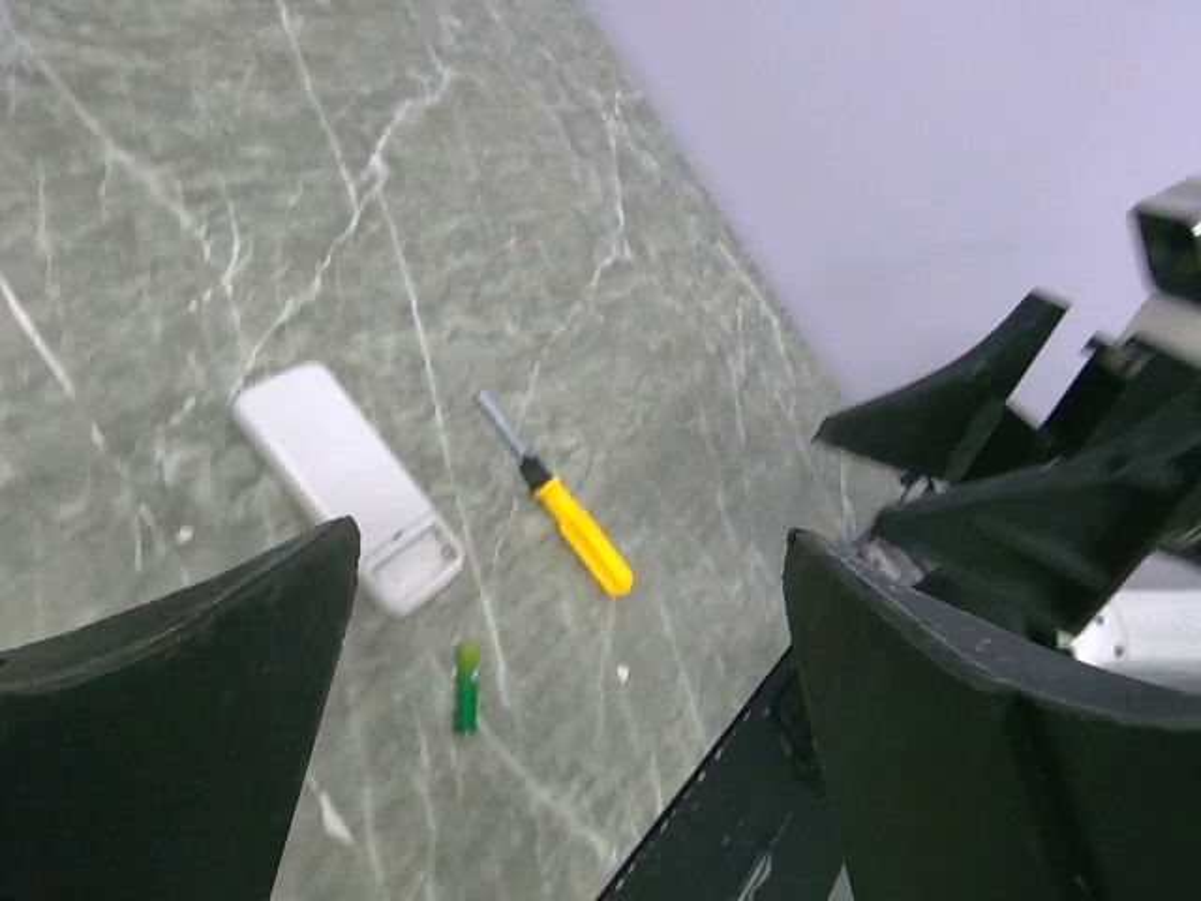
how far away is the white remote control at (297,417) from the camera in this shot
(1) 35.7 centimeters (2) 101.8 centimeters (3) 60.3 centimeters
(1)

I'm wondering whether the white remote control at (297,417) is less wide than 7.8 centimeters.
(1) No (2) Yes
(2)

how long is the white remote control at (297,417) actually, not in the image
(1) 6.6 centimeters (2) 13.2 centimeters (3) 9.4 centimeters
(2)

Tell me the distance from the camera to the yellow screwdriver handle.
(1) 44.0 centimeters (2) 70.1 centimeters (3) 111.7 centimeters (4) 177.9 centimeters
(1)

